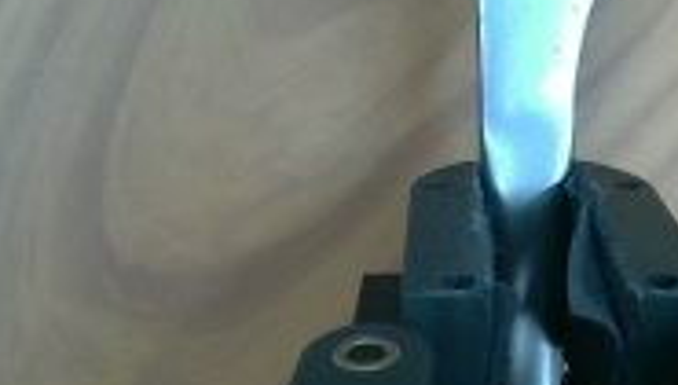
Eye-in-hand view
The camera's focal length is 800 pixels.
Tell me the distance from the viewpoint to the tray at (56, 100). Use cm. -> Close to 11.7 cm.
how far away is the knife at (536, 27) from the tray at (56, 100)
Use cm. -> Close to 6.6 cm.
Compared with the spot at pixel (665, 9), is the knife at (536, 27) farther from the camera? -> No
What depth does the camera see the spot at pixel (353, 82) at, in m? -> The spot at pixel (353, 82) sits about 0.120 m away.
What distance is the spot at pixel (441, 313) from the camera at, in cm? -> About 7.6 cm from the camera.
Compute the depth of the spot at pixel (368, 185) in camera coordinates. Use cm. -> Roughly 11.9 cm.
